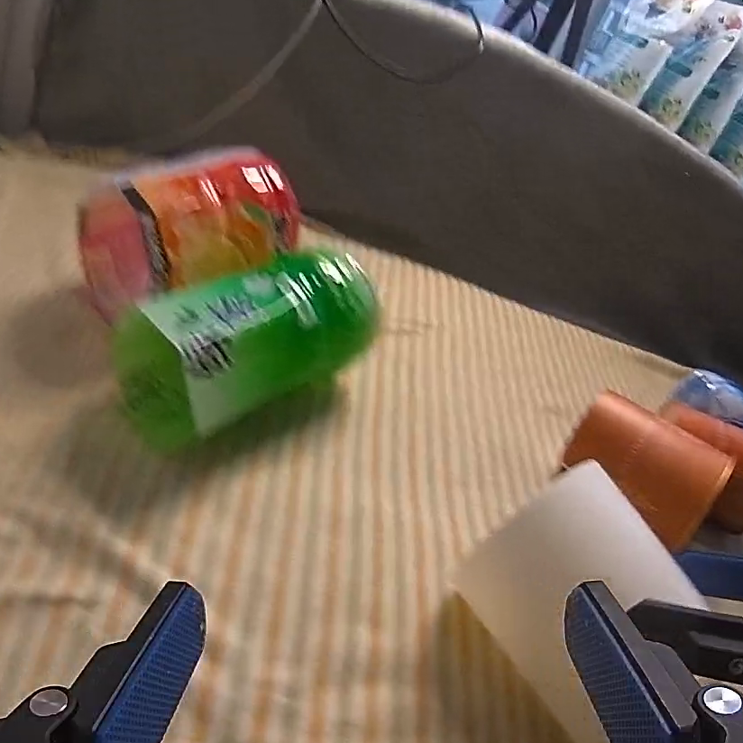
the green bottle vs the cup at 674,477 closest:
green bottle
the green bottle aperture needed (cm):
5.5
the cup at 674,477 to the green bottle at 203,355 straight line (cm):
22.7
